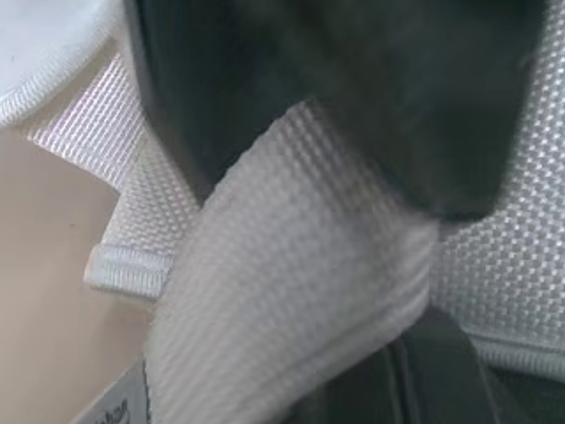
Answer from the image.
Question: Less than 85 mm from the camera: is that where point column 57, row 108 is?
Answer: Nope

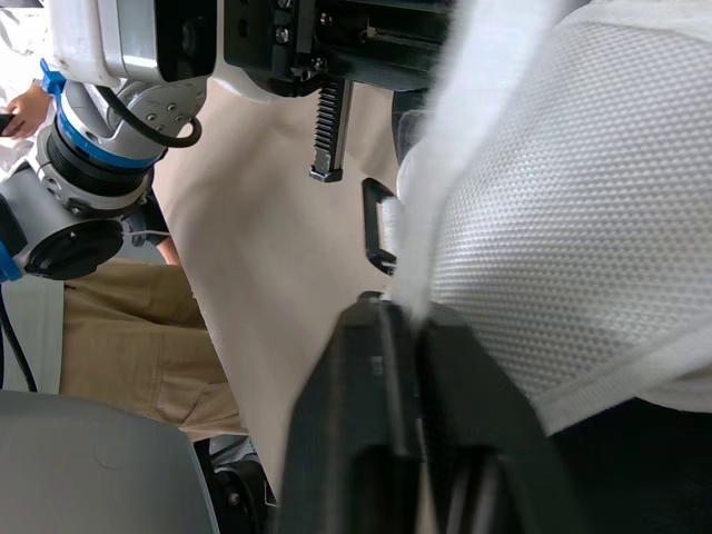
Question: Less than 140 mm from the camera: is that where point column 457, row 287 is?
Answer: Yep

